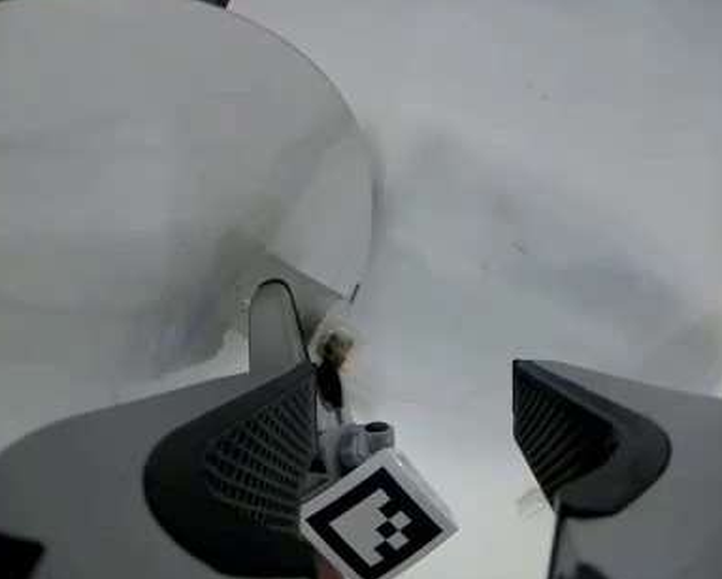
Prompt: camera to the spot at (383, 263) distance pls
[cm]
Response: 52.3 cm

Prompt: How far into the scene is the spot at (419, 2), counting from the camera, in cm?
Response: 34.4 cm

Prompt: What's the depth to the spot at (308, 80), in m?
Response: 0.158 m

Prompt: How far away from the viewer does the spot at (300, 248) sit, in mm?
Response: 273 mm

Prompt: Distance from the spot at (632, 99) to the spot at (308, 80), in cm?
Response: 48.6 cm

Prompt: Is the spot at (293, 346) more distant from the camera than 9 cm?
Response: yes

